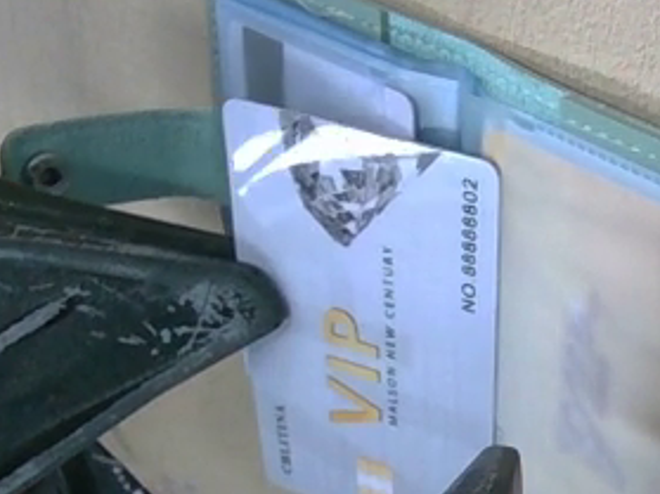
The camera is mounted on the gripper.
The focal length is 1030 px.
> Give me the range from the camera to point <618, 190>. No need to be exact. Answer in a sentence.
From the viewpoint of this photo, point <618, 190> is 6 inches away.
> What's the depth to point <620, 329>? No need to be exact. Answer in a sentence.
The camera is separated from point <620, 329> by 6 inches.
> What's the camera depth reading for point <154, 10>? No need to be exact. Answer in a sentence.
Point <154, 10> sits 10 inches from the camera.
